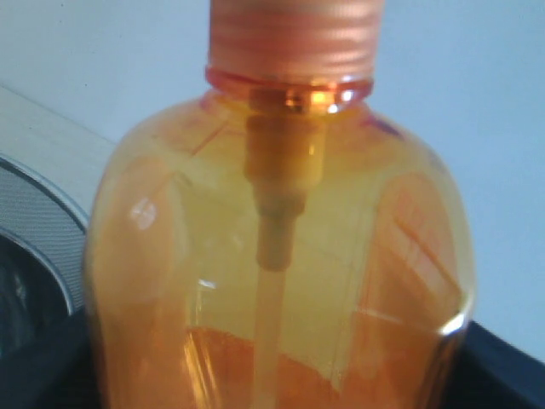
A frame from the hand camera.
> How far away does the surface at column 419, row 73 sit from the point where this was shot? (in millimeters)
384 millimeters
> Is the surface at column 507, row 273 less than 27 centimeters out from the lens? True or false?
false
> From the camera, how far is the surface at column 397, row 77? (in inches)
15 inches
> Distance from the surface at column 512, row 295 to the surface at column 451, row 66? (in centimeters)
26 centimeters
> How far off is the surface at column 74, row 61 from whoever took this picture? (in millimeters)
424 millimeters
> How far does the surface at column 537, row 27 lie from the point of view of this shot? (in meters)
0.35 meters
